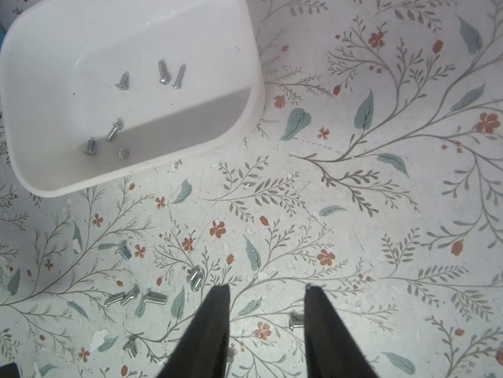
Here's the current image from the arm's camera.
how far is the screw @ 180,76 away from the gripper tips 23.0 centimeters.
